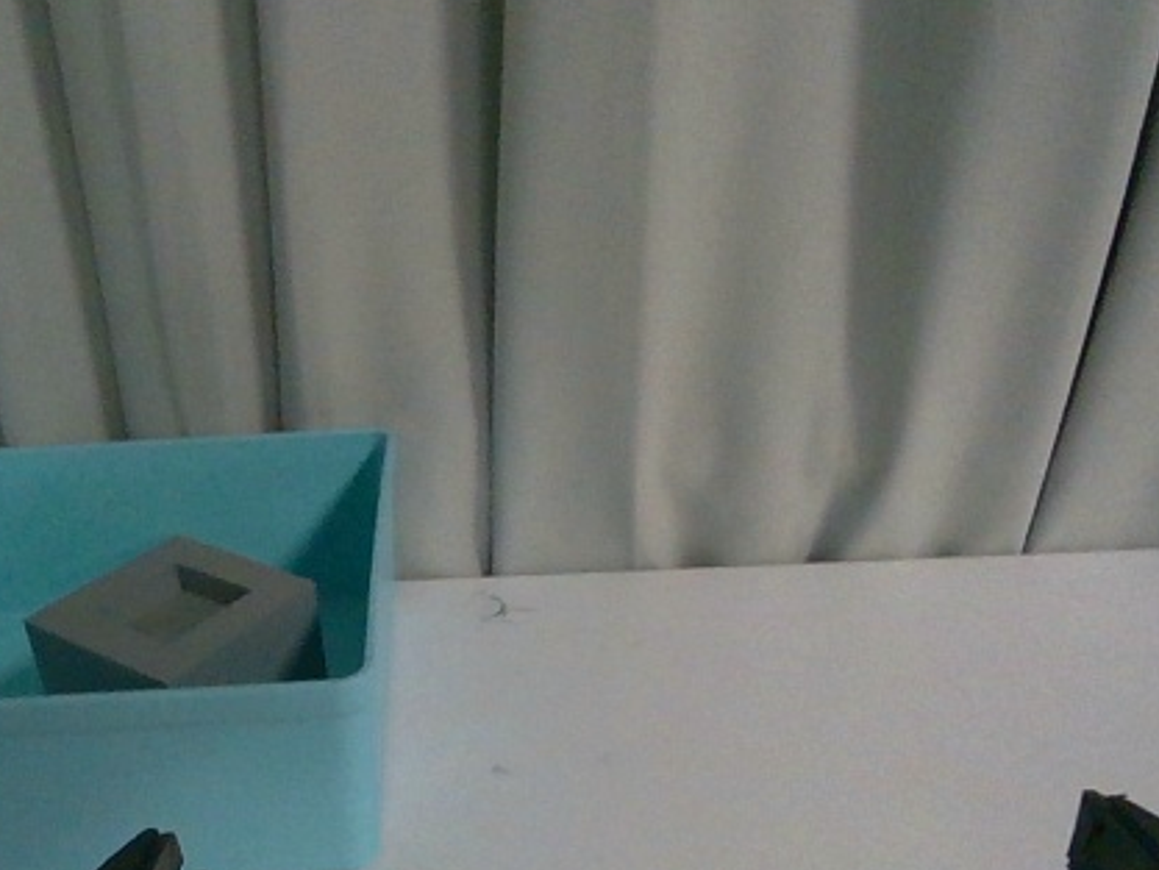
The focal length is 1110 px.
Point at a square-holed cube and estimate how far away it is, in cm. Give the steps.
Location: (193, 612)
Endpoints: (28, 620), (314, 605)
Apparent size = √((314 - 28)² + (620 - 605)²) = 286 px
Physical size ≈ 12.0 cm
Depth = focal length × physical size / apparent size = 1110 × 12.0 / 286 = 46.6 cm
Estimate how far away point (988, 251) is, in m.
0.547
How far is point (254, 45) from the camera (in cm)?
49.7
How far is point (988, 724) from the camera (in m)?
0.525
